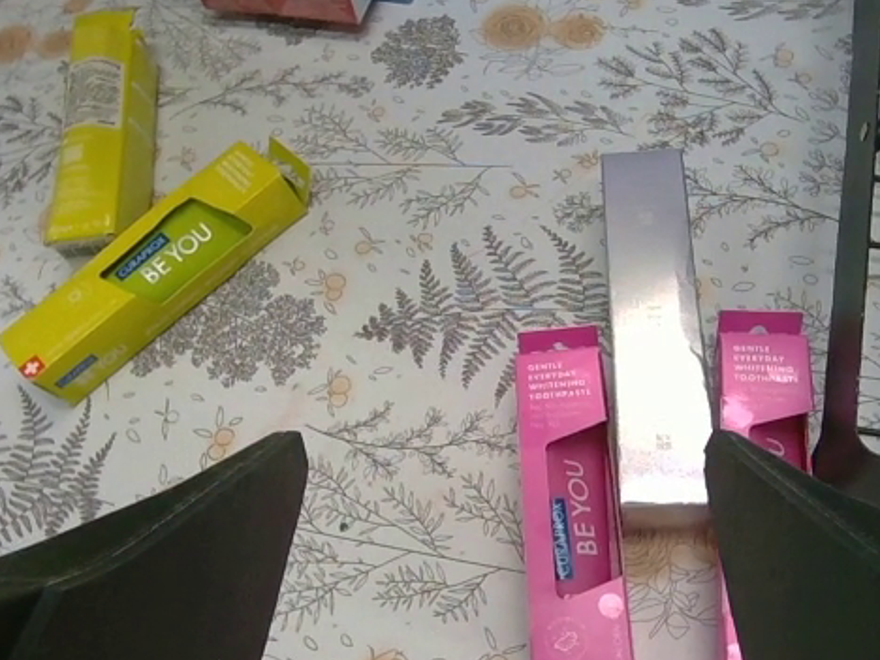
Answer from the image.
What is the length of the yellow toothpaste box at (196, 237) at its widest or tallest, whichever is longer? 17.2 cm
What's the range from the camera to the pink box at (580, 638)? 26.5 cm
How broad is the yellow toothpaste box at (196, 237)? 4.8 cm
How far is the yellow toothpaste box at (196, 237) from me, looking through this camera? 38.1 cm
